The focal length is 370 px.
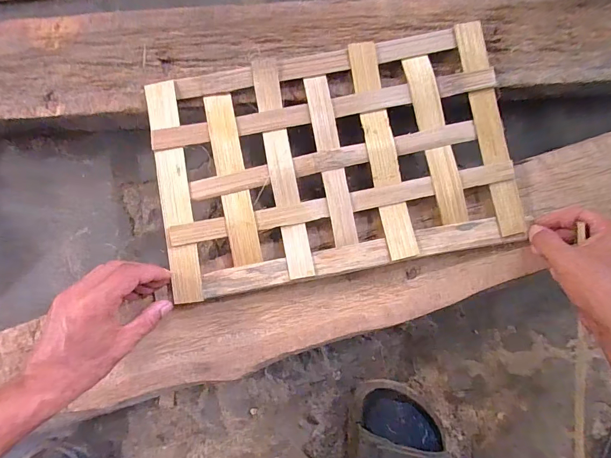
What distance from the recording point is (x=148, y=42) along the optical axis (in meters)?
0.39

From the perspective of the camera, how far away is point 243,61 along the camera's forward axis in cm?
39.7

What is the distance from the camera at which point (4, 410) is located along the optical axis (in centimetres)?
25.0

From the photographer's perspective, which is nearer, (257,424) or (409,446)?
(409,446)

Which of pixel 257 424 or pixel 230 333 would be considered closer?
pixel 230 333

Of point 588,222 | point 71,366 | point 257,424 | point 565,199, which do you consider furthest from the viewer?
point 257,424

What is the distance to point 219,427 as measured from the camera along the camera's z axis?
422 millimetres

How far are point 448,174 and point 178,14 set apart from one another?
32.9 cm

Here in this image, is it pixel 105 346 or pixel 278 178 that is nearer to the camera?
pixel 105 346

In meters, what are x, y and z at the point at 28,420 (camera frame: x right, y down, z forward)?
(-0.202, 0.140, 0.267)

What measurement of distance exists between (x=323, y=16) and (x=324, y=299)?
0.30 m

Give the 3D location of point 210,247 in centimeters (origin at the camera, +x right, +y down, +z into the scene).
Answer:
(-11.2, 2.2, 43.1)

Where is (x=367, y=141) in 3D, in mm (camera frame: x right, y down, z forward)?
(63, -90, 375)

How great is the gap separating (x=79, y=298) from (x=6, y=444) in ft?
0.35

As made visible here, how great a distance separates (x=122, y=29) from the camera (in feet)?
1.27

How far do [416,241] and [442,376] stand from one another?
0.18m

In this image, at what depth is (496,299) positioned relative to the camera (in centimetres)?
43.0

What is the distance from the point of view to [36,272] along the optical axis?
0.43 meters

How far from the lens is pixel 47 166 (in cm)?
42.4

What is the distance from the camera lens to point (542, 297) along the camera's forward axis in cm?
42.6

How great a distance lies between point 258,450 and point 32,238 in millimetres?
361

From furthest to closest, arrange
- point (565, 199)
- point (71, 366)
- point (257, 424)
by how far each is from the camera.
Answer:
point (257, 424) > point (565, 199) > point (71, 366)

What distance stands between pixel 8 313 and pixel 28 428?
216 millimetres
